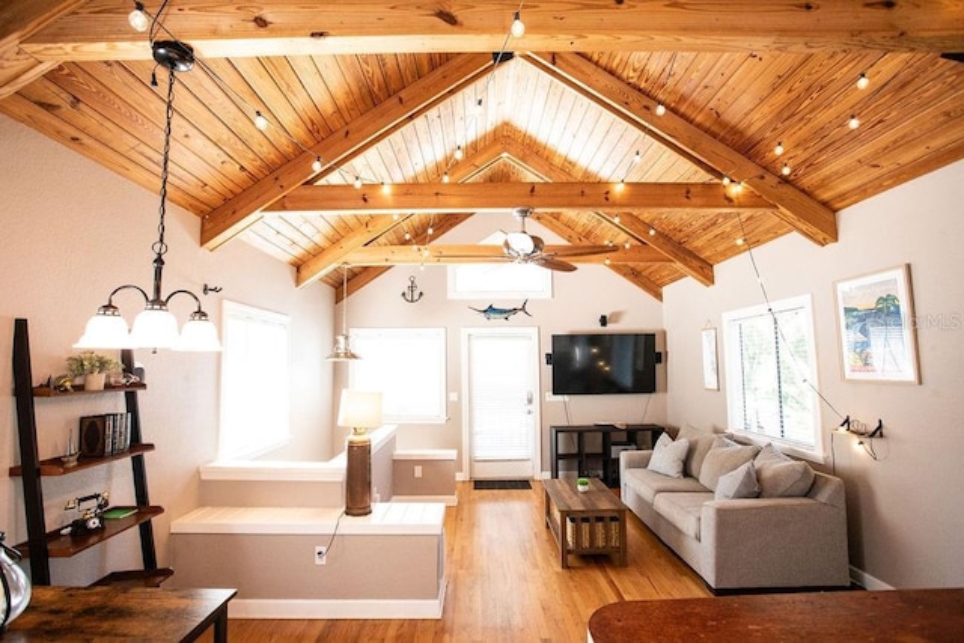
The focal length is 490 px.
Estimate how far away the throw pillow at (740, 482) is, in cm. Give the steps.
Edge pixels: (714, 491), (760, 491)
Physical size ≈ 34.3 cm
Apparent size = 760 − 714 = 46 px
Distance from the camera = focal length × physical size / apparent size = 490 × 34.3 / 46 = 365.4 cm
